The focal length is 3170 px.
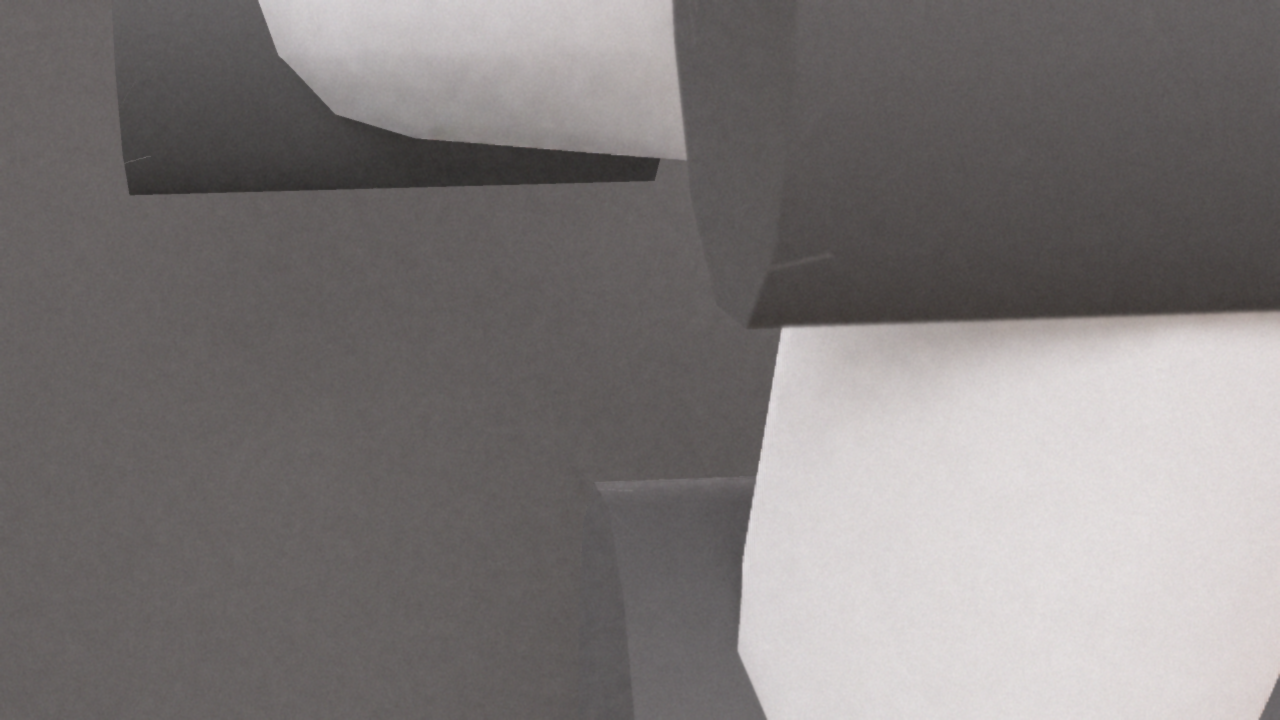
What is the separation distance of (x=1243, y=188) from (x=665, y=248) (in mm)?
613

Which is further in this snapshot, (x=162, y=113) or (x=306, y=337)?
(x=306, y=337)

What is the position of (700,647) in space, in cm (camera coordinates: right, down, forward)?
(0.7, 3.3, 36.6)

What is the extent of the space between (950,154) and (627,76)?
0.386 feet

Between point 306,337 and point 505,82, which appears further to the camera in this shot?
point 306,337

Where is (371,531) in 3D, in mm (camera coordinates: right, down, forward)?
(-63, 40, 740)

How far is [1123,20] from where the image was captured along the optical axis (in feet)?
0.757

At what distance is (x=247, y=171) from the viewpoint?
522mm

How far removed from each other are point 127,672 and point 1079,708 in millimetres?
402

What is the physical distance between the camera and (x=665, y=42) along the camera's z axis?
1.077 ft

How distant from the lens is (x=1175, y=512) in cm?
29.6

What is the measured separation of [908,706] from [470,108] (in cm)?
12.9

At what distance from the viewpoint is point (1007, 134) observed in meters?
0.236

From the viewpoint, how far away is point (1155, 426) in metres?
0.284

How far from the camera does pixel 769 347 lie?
0.813 m

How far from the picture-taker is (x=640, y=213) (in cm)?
87.0

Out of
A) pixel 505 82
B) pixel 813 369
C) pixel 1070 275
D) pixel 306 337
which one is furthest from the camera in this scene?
pixel 306 337

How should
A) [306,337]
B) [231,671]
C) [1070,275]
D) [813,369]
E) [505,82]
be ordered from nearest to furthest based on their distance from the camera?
1. [1070,275]
2. [813,369]
3. [505,82]
4. [231,671]
5. [306,337]

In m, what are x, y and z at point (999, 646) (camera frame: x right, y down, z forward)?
(0.036, 0.029, 0.318)

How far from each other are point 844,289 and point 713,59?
32 millimetres

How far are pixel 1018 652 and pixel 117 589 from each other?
0.431 metres

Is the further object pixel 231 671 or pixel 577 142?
pixel 231 671

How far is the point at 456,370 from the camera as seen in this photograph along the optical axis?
0.800 meters
